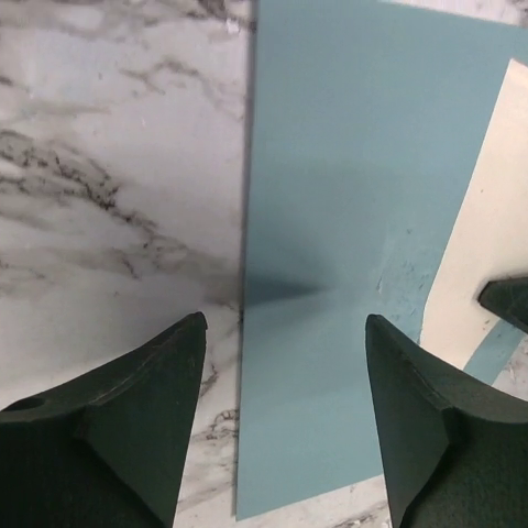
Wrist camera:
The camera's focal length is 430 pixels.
How far is it, along the gripper's heading, from the fingertips to the teal envelope seen at column 374, row 94? 5.3 cm.
Test item: indicate whether the teal envelope seen at column 374, row 94 is located left or right of the gripper. Right.
